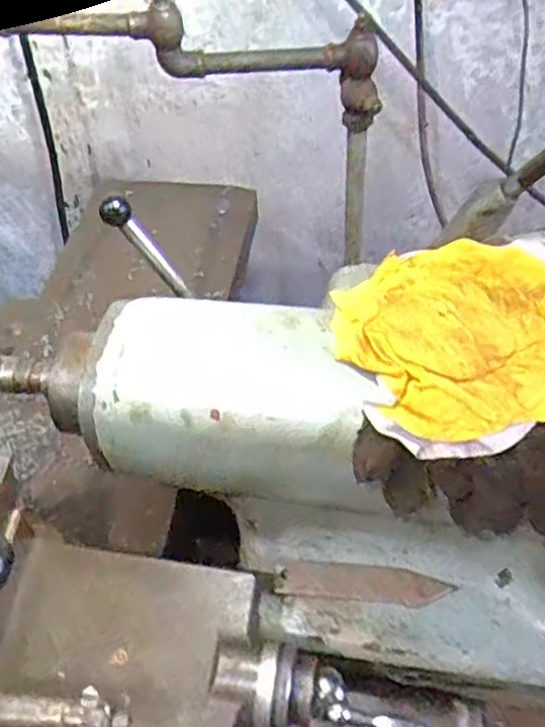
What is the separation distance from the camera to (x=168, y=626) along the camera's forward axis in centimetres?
46.5

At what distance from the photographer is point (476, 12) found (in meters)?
0.825

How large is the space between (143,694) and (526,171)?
1.480 ft

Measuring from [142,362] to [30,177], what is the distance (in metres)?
0.854

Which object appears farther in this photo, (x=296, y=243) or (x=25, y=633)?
(x=296, y=243)

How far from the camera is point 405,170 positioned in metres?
1.021

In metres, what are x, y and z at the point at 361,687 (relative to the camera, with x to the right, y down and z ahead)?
(0.069, 0.251, 0.540)

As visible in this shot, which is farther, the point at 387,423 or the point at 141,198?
the point at 141,198

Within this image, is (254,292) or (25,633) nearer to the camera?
(25,633)

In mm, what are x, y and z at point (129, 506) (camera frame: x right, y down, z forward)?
(-123, 123, 587)

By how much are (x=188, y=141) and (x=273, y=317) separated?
2.272ft

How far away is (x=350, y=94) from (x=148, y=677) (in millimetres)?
470

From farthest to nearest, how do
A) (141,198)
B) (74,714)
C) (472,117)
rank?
(472,117)
(141,198)
(74,714)

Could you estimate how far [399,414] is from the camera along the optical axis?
16.04 inches

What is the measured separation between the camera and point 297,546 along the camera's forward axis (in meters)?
0.555

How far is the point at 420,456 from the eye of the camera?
404 millimetres

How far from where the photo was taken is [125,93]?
3.323 feet

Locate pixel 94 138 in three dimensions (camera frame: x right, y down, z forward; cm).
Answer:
(-29.2, -37.0, 108.1)

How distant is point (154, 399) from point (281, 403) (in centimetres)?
8.3

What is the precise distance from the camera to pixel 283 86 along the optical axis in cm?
95.0

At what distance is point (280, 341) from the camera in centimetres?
45.2

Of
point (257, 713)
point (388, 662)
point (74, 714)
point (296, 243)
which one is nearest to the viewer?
point (74, 714)

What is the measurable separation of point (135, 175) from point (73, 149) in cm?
11.0
